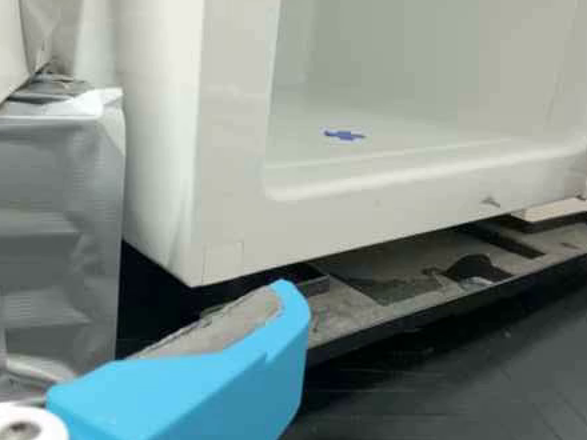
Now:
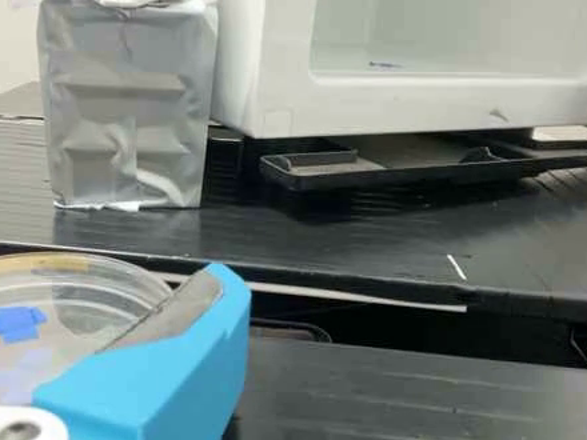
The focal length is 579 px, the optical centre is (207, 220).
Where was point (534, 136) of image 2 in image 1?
[525, 217]
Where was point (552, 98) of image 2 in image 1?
[546, 172]
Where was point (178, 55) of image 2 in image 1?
[62, 184]
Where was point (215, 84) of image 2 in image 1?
[127, 197]
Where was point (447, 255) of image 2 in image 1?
out of view
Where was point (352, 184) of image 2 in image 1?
[339, 353]
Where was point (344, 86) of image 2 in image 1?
[312, 196]
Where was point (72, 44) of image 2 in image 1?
out of view
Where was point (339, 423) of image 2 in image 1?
out of view
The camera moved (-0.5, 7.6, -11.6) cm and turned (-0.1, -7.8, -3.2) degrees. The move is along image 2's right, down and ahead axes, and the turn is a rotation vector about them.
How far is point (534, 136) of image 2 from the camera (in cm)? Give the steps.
Match in image 1: (525, 217)
Lens distortion: small
With the camera's turn undone = (525, 217) rotated by (0.1, 7.8, 3.2) degrees = (636, 237)
Parallax in x = 636 - 534 = 102 px
Pixels from centre = 636 - 207 = 429 px
Depth = (focal length * move right - pixels from centre * move ahead) / parallax = (579 * (-0.5) - 429 * (-11.6)) / 102 = (-289.5 - (-4976.4)) / 102 = 4686.9 / 102 = 45.9 cm
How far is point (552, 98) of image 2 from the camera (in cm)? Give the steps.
Match in image 1: (546, 172)
Lens distortion: small
With the camera's turn undone = (546, 172) rotated by (0.1, 7.8, 3.2) degrees = (664, 189)
Parallax in x = 664 - 552 = 112 px
Pixels from centre = 664 - 207 = 457 px
Depth = (focal length * move right - pixels from centre * move ahead) / parallax = (579 * (-0.5) - 457 * (-11.6)) / 112 = (-289.5 - (-5301.2)) / 112 = 5011.7 / 112 = 44.7 cm
